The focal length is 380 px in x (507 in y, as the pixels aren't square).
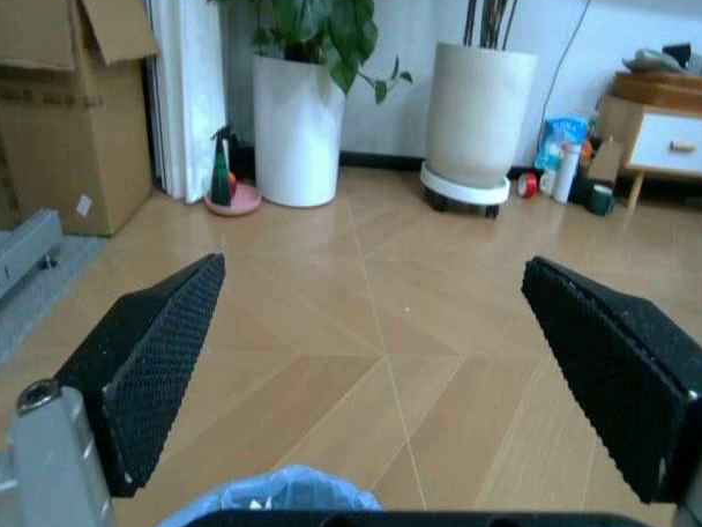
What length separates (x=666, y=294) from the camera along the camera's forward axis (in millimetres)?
1295

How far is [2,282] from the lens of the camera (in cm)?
81.1

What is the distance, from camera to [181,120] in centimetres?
132.8

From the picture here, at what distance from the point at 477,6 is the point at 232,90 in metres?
1.168

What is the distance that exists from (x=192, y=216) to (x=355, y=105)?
3.129 ft

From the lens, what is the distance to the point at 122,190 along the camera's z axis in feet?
3.988

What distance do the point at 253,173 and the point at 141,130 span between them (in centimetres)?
53.0

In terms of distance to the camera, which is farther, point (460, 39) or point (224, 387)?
point (460, 39)

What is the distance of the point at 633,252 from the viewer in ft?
5.003

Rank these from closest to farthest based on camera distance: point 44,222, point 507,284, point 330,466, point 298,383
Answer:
point 330,466 < point 298,383 < point 44,222 < point 507,284

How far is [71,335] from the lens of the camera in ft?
2.673

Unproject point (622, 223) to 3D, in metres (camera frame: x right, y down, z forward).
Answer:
(1.285, -0.141, 1.778)

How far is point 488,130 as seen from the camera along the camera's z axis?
1469mm

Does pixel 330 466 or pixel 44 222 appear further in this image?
pixel 44 222

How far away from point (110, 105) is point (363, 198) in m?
0.972

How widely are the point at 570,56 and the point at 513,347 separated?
1541mm

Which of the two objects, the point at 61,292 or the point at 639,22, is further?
the point at 639,22

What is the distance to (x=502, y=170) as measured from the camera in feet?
5.152

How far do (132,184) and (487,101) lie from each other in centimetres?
131.9

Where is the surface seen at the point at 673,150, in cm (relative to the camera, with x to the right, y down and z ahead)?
(155.2, -40.6, 181.4)

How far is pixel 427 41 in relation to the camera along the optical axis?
183.7 cm

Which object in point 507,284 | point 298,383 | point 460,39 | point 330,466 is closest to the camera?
point 330,466

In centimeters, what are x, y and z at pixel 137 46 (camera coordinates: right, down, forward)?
(-66.7, -50.8, 114.7)
